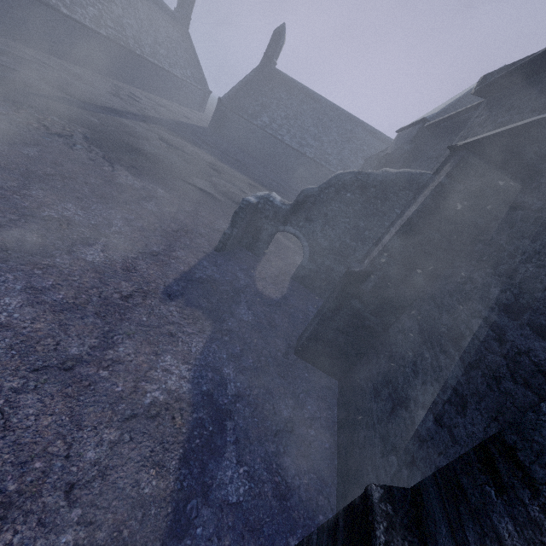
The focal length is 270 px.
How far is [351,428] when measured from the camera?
176 inches

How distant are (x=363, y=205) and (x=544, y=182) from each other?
4351 millimetres

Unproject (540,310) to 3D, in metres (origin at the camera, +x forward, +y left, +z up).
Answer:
(2.66, -2.61, -0.37)

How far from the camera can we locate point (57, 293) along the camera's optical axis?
4.33 metres

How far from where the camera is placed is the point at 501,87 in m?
6.40

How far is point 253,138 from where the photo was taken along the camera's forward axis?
30.0 metres

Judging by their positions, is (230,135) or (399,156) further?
(230,135)

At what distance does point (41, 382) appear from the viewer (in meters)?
3.26

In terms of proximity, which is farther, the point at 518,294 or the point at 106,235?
the point at 106,235

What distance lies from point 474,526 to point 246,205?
24.7ft

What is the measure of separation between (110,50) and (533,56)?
31.3m

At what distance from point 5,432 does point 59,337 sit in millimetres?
1288

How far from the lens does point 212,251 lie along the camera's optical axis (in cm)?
797

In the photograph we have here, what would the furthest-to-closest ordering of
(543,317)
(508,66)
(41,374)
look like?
(508,66) > (41,374) > (543,317)

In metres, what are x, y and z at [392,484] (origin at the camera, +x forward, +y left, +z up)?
(3.13, -1.36, -2.42)

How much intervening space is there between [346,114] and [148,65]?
2245 cm

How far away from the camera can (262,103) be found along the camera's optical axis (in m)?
30.4

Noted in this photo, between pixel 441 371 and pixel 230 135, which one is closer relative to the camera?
pixel 441 371

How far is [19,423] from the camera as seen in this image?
2.87 m

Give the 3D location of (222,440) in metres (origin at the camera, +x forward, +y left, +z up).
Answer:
(3.74, 0.70, -2.30)

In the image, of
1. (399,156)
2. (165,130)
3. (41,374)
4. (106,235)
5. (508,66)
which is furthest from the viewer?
(165,130)

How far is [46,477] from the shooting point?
104 inches

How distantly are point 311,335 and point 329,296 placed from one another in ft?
2.96
